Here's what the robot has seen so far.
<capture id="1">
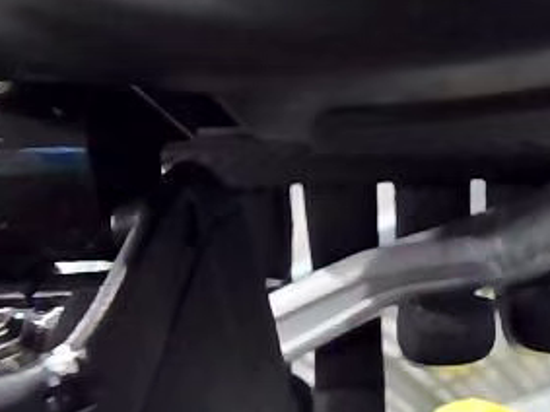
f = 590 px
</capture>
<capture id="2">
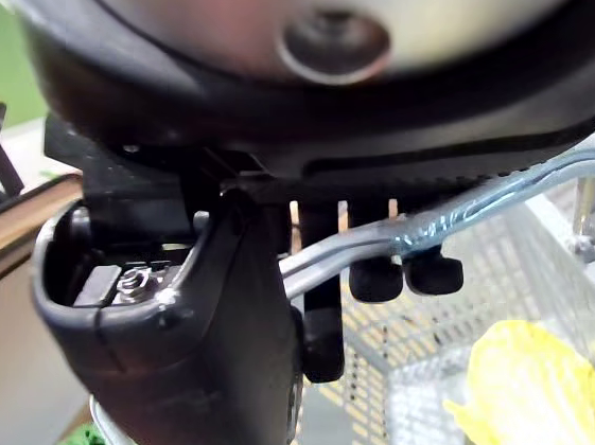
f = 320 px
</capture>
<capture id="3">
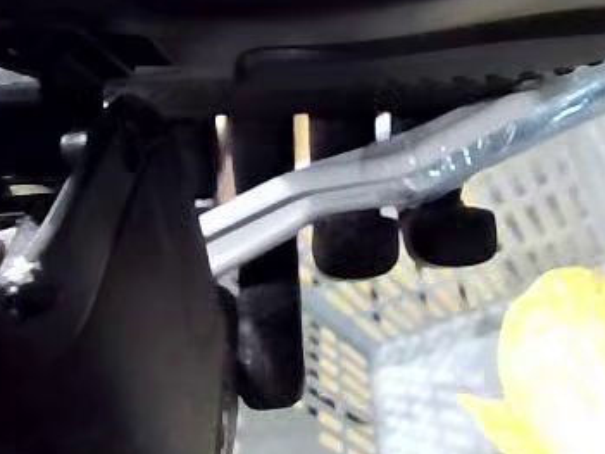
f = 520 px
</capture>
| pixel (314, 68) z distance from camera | 2.5 inches |
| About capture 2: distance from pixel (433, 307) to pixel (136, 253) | 12.7 inches |
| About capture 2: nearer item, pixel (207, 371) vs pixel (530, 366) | Pixel (207, 371) |
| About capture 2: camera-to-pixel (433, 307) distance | 12.8 inches |
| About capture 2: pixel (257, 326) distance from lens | 2.6 inches |
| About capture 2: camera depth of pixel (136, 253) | 2.5 inches |
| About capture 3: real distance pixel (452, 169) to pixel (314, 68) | 2.1 inches |
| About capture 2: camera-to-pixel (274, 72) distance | 1.8 inches |
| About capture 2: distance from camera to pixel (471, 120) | 2.0 inches |
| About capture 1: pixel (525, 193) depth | 3.8 inches |
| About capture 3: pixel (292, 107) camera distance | 3.0 inches |
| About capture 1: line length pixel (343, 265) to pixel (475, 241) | 0.9 inches |
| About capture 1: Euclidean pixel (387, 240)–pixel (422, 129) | 2.2 inches |
